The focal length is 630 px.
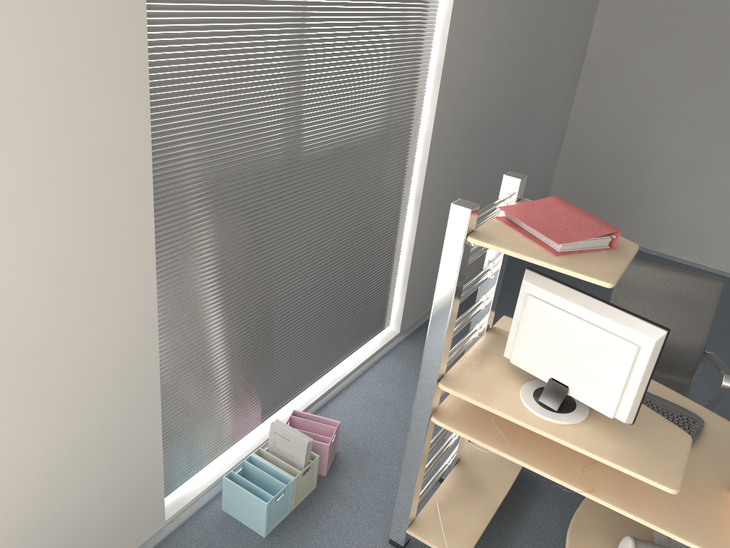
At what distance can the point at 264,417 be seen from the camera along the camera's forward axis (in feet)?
10.5

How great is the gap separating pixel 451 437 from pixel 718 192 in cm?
420

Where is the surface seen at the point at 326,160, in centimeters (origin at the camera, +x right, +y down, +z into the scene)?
(-18, -52, 291)

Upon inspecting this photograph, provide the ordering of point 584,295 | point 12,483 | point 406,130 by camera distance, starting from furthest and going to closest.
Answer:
point 406,130, point 584,295, point 12,483

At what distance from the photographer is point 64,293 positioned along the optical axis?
1.84 meters

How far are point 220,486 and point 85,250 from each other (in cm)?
147

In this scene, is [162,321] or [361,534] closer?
[162,321]

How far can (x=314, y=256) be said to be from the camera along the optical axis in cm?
309

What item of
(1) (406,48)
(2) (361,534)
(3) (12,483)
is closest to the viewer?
(3) (12,483)

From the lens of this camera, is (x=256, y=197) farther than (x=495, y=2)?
No

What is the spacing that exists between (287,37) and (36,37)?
3.47 feet

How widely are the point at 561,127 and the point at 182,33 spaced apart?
15.7 feet

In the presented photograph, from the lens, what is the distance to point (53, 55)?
5.18ft

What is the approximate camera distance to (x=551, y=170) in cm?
626

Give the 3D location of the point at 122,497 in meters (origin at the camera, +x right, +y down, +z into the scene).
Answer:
(-0.90, 0.83, 2.36)

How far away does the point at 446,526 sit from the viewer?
2678mm

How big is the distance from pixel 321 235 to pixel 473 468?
133 cm

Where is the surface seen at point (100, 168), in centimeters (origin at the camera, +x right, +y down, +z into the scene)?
(-75, -30, 180)

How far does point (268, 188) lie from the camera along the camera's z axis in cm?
260

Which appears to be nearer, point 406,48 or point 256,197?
point 256,197

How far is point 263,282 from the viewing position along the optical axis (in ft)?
9.17

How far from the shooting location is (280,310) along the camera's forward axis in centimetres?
299

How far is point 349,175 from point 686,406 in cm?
182
